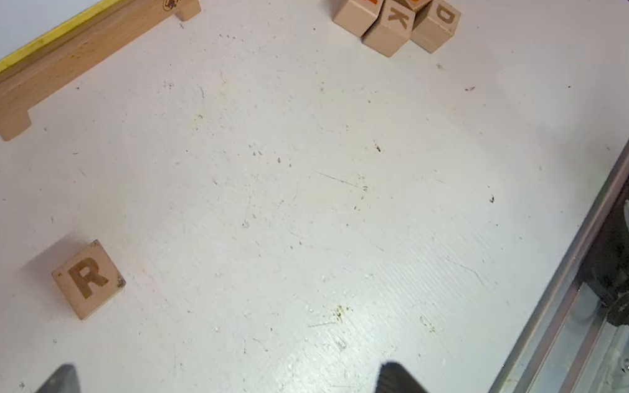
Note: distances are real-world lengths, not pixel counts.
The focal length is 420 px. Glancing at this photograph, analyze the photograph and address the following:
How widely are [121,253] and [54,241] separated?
0.138 ft

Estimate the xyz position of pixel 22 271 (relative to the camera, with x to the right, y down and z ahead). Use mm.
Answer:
(-177, 44, 228)

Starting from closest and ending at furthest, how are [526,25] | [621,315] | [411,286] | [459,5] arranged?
[411,286], [621,315], [459,5], [526,25]

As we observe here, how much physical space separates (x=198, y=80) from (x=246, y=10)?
0.266ft

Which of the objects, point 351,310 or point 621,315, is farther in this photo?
point 621,315

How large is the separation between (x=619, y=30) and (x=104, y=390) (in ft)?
2.12

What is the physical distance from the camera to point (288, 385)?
0.945ft

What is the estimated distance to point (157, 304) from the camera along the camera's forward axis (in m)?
0.26

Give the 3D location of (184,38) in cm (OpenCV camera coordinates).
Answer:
(-10.4, -11.8, 31.1)

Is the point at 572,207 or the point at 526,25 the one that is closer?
the point at 572,207

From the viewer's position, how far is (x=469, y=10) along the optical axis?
1.517ft

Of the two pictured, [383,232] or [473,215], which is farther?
[473,215]

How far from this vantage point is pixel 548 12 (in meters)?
0.52

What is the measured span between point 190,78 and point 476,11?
1.056 ft

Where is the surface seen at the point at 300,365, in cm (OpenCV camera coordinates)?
(-1.3, 10.4, 29.5)

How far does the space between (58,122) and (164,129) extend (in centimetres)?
7.3

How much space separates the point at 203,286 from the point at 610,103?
47.7 cm

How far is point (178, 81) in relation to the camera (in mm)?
301

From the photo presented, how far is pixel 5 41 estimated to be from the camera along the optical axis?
19.4 cm

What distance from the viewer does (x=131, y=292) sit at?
255 millimetres

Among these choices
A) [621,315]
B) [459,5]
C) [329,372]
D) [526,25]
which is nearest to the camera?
[329,372]

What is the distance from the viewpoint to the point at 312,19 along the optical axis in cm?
37.1

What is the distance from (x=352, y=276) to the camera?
32.8 centimetres
